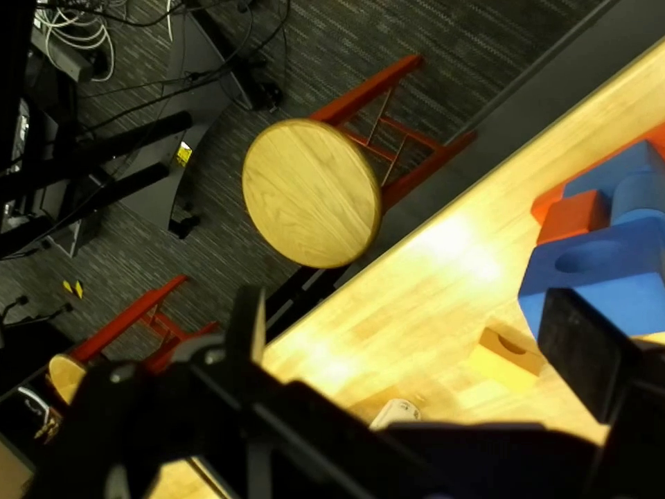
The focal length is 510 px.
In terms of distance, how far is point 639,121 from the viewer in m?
0.48

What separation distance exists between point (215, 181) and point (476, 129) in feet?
3.56

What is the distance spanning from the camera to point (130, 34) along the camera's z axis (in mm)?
1939

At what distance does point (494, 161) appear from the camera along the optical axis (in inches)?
61.46

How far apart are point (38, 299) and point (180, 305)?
1318mm

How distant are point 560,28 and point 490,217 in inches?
38.65

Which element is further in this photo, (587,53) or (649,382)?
(587,53)

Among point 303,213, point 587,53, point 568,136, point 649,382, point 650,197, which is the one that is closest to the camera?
point 649,382

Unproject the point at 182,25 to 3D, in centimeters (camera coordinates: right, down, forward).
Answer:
(-47.7, -71.0, 159.4)

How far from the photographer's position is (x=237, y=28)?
172.3 centimetres

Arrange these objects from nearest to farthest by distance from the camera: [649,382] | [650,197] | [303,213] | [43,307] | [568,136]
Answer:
[649,382], [650,197], [568,136], [303,213], [43,307]

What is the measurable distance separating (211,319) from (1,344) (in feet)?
3.58

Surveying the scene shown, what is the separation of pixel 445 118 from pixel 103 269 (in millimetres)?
2074

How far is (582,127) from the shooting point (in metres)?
0.50

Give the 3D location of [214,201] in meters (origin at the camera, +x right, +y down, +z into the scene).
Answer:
(-0.507, -0.206, 2.157)

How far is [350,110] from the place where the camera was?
117.6 cm

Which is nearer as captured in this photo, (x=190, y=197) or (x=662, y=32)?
(x=662, y=32)

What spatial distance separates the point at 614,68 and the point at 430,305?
0.99 metres

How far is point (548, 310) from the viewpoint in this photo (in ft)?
0.53

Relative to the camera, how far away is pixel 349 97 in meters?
1.17

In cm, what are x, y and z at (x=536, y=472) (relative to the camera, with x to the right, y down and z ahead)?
(3.4, 3.7, 8.6)

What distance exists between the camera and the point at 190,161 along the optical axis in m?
1.92

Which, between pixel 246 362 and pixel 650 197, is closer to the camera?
pixel 246 362
